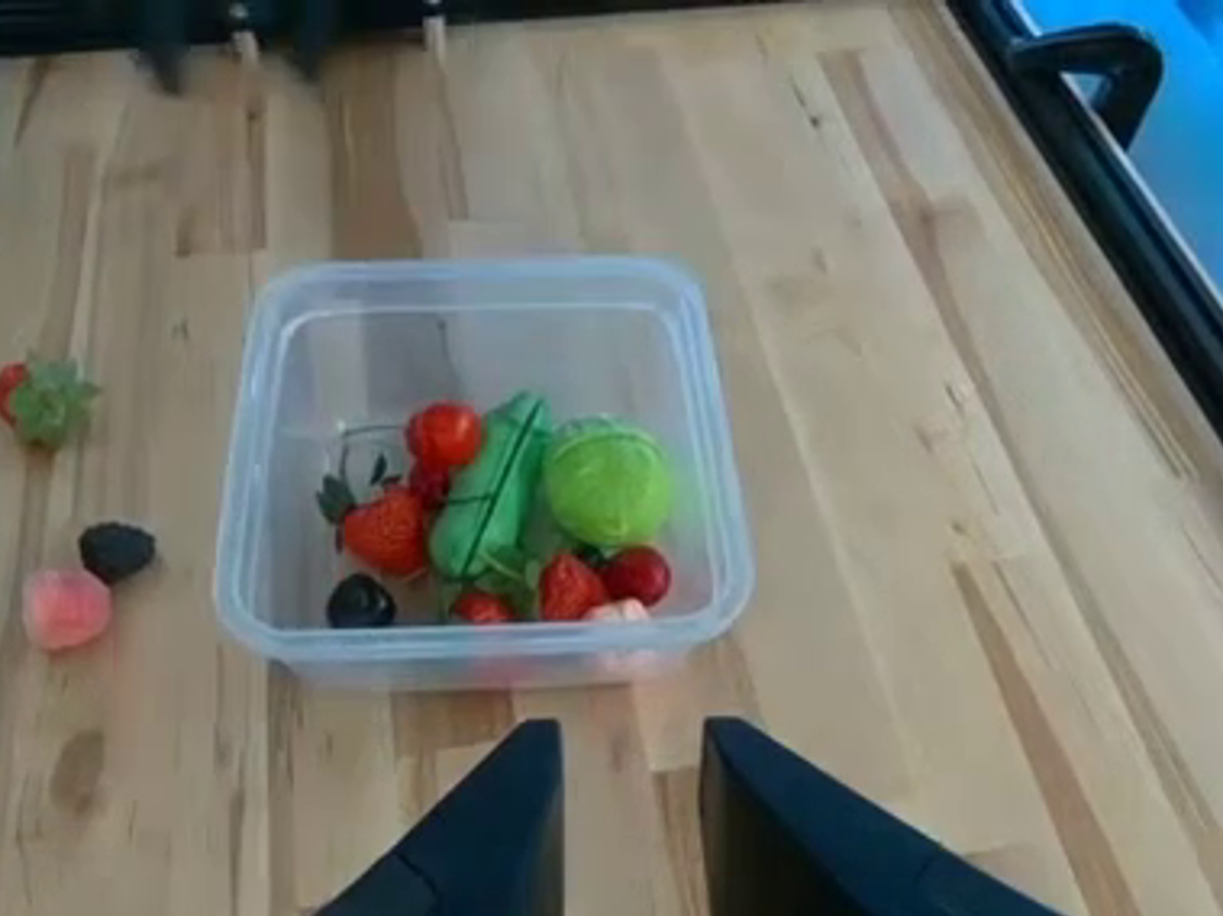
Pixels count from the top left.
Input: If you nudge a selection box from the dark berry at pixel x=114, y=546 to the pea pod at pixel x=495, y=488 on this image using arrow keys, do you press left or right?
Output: Right
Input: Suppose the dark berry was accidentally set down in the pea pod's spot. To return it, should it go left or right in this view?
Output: Left
